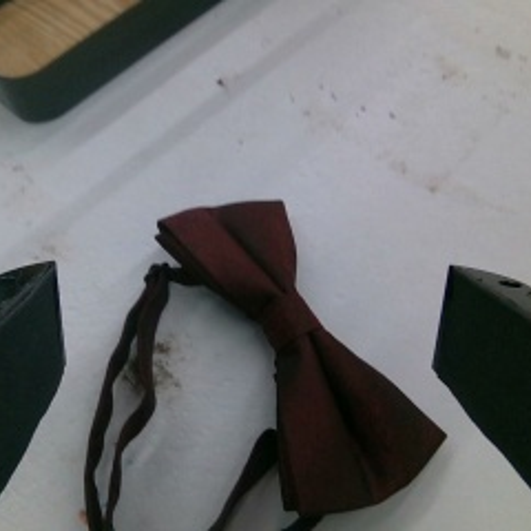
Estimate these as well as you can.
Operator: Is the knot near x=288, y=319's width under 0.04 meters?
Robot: Yes.
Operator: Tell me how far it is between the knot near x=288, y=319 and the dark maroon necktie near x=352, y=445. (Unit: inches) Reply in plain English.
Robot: A string stretched from the knot near x=288, y=319 to the dark maroon necktie near x=352, y=445 would measure 1.7 inches.
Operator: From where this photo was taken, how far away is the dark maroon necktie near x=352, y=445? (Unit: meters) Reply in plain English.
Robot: From the viewpoint of this photo, the dark maroon necktie near x=352, y=445 is 0.149 meters away.
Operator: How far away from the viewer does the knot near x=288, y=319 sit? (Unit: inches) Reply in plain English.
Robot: From the viewpoint of this photo, the knot near x=288, y=319 is 6.5 inches away.
